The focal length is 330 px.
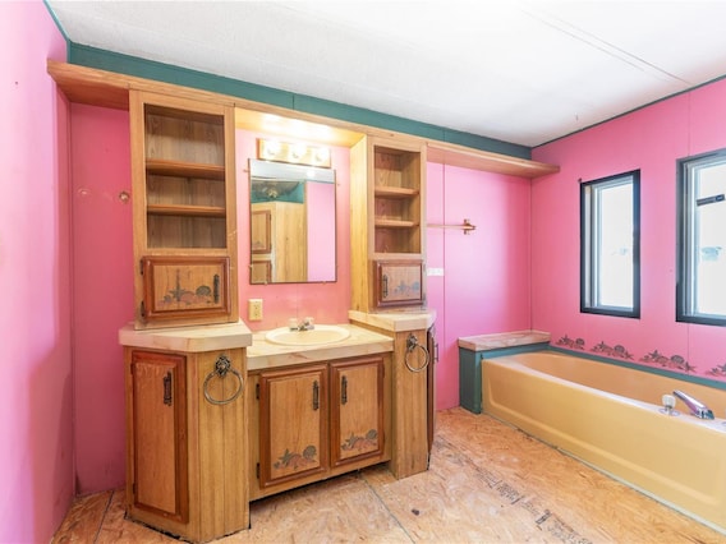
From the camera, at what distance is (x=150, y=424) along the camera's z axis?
1.44 m

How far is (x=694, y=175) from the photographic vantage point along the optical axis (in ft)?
7.55

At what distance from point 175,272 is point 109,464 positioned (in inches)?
45.5

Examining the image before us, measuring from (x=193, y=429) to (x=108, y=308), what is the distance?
0.87 meters

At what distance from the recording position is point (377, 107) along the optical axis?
2.37 m

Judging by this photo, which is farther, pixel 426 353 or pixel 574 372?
pixel 574 372

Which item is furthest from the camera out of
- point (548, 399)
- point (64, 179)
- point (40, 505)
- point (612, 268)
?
point (612, 268)

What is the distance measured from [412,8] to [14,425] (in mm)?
2266

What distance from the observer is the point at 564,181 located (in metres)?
3.01

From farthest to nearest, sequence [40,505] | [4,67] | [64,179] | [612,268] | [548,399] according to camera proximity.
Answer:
[612,268] → [548,399] → [64,179] → [40,505] → [4,67]

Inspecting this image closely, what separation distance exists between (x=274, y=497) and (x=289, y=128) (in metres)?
2.10

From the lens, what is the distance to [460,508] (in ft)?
5.50

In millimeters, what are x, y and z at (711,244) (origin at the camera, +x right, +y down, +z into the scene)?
(2268, -179, 2258)

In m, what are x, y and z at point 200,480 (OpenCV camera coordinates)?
(-0.73, 0.92, 1.41)

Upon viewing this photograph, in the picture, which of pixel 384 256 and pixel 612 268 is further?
pixel 612 268

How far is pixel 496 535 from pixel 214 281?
70.7 inches

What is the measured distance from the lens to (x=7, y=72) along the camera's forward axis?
1070 millimetres

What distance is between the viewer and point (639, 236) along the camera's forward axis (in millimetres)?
2532

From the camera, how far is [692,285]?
2.31m

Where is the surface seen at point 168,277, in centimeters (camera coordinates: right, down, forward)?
(-96, 3, 155)

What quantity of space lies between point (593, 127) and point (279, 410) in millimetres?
3180

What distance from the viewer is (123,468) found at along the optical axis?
1.75 m

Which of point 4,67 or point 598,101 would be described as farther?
point 598,101
